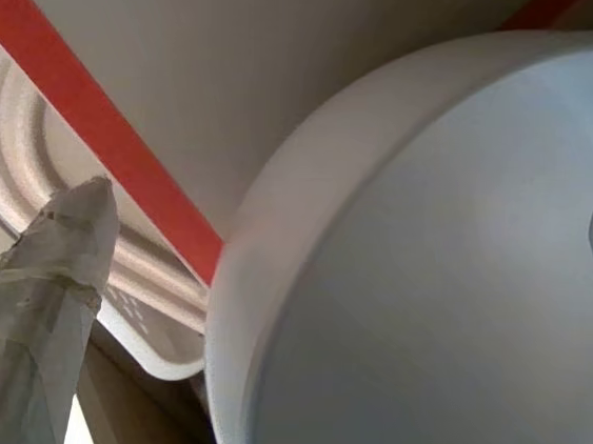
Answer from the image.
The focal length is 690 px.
[request] Depth of the dish located at <467, 333> from the viewer? Reply in plain English.
[reply] In this image, the depth of the dish located at <467, 333> is roughly 16.6 centimetres.
[request] Measure how far the dish located at <467, 333> and point <427, 366> are from each other. Reply in plain English.
[reply] The Euclidean distance from the dish located at <467, 333> to point <427, 366> measures 1.3 centimetres.
[request] Compute the depth of point <381, 269> in camera coordinates. Reply in plain English.
[reply] Point <381, 269> is at a depth of 15.4 centimetres.
[request] What's the depth to point <502, 300>? Reply in plain English.
[reply] Relative to the camera, point <502, 300> sits at a depth of 16.6 centimetres.
[request] Distance, point <381, 269> to point <502, 300>? Reply in plain English.
[reply] In the real scene, point <381, 269> and point <502, 300> are separated by 3.4 centimetres, point to point.
[request] Please report the distance between the lens and point <231, 135>. Reply in plain English.
[reply] Point <231, 135> lies at roughly 15.3 centimetres from the camera.
